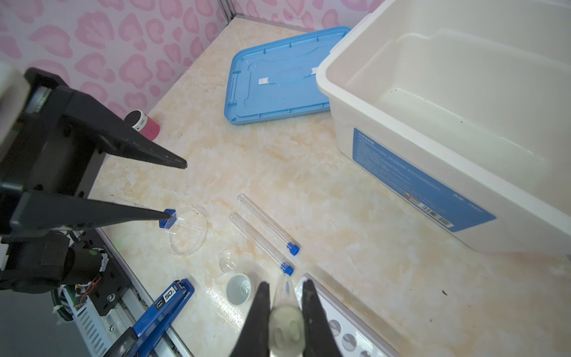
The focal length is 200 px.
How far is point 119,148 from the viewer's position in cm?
16.5

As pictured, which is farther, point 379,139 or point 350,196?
point 350,196

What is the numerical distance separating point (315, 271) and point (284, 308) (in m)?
0.280

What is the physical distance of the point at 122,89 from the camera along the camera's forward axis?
597mm

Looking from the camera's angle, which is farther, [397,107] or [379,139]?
[397,107]

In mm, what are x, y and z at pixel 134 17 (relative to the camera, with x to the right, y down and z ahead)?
(-411, -416, 548)

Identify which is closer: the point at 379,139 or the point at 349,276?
the point at 379,139

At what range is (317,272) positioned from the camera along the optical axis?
0.332 m

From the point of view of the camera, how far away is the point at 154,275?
39.9 centimetres

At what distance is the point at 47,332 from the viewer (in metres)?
0.402

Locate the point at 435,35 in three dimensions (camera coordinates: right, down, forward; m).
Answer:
(0.240, -0.213, 0.316)

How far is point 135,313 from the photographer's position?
1.236 ft

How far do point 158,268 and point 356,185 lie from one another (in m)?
0.419

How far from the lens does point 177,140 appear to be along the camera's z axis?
0.528 metres

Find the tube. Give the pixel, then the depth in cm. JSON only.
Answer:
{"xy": [284, 321], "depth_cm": 7.3}

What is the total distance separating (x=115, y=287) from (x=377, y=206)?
52.3cm

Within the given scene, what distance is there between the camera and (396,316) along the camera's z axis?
0.942ft

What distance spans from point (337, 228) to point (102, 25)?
2.397 ft
